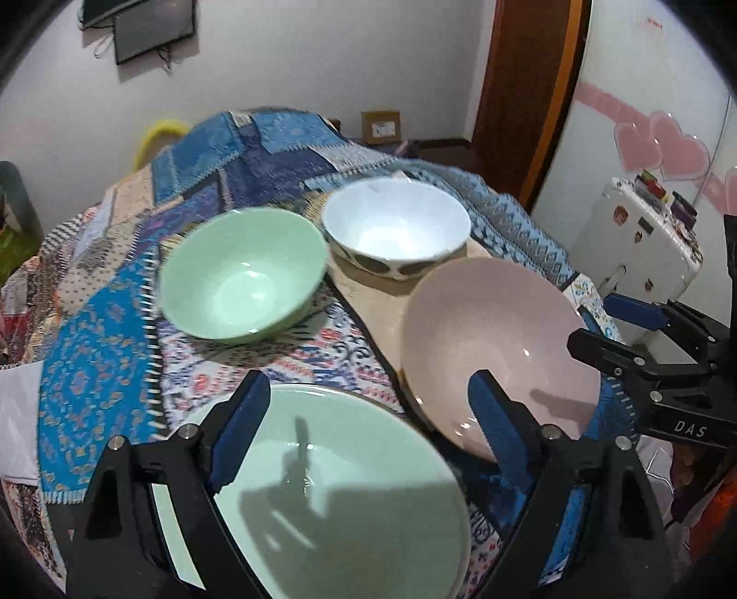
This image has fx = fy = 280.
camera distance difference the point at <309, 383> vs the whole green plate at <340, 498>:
3.6 centimeters
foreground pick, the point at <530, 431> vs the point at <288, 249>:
the point at <530, 431>
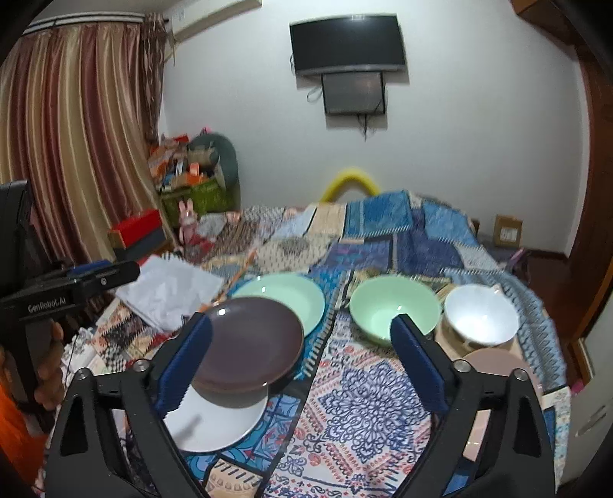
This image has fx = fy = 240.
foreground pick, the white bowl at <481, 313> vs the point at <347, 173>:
the white bowl at <481, 313>
